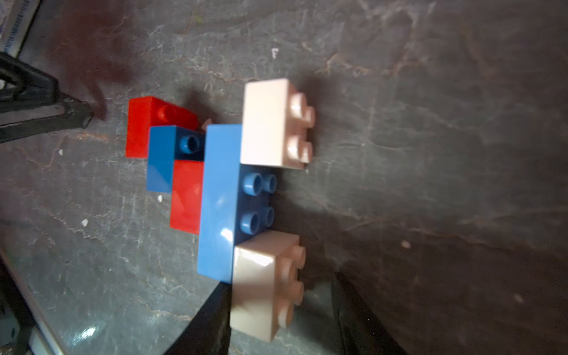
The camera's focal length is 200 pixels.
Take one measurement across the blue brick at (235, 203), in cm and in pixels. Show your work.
True size ≈ 3.4 cm
Opposite edges: (201, 201), (269, 206)
Apparent size = sqrt((269 - 201)^2 + (206 - 201)^2) = 68 px
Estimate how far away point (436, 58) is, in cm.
8.5
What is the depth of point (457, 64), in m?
0.082
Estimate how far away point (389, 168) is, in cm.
9.1
